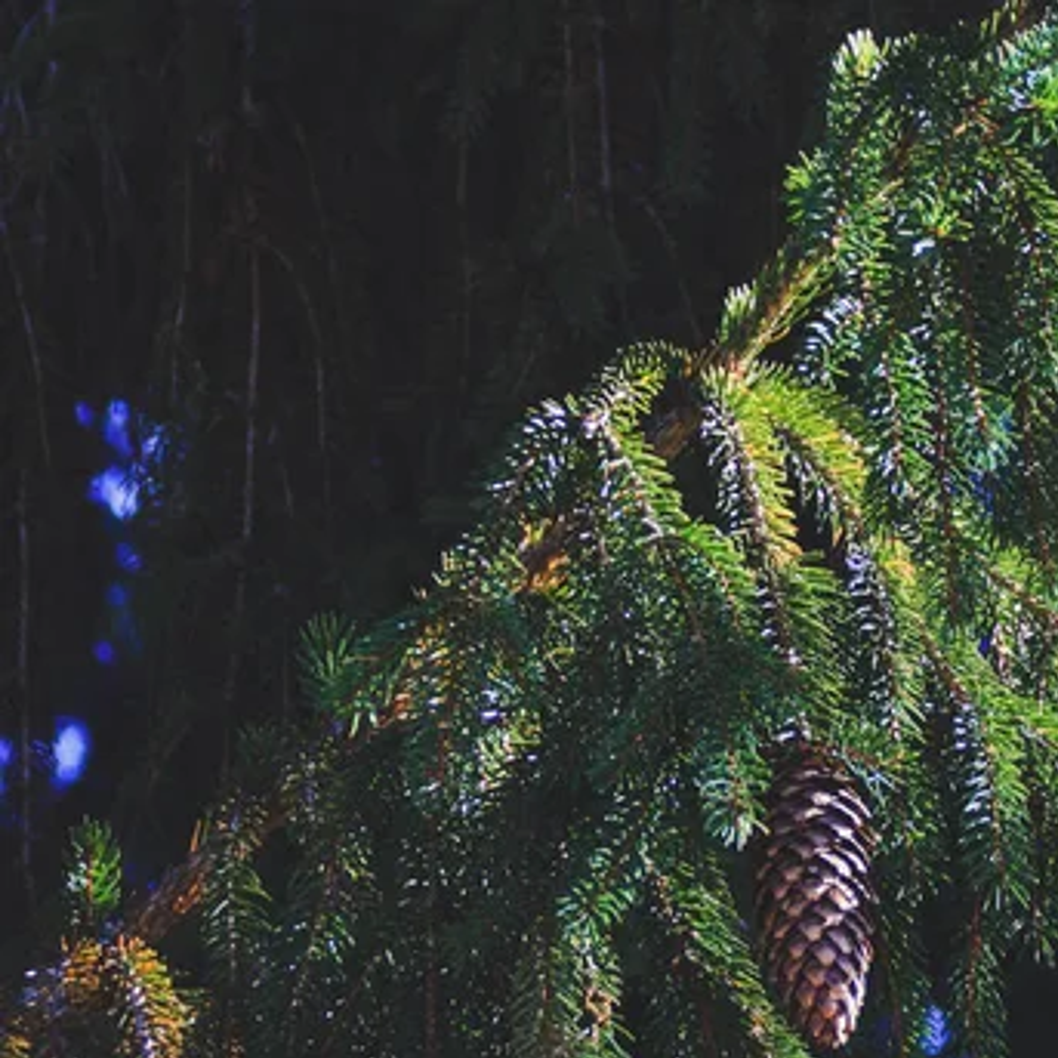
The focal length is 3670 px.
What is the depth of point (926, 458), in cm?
150.9
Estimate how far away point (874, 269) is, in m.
1.524
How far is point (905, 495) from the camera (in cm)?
150.2
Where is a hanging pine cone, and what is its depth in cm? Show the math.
Pixel: (815, 896)
Opposite edges: (812, 751), (822, 1047)
Span in the image = sqrt((822 - 812)^2 + (1047 - 751)^2) = 296 px
Real span: about 12.0 cm
Distance = focal length * real span / span in the image = 3670 * 12.0 / 296 = 148.8 cm
